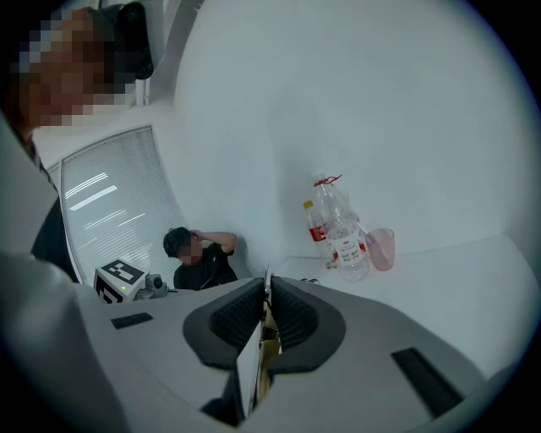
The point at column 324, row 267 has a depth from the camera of 35.4 centimetres.
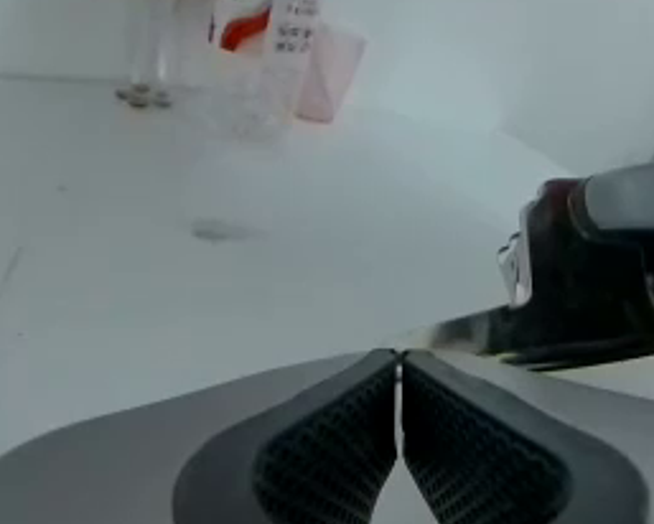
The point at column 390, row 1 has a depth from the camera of 37.1 centimetres.
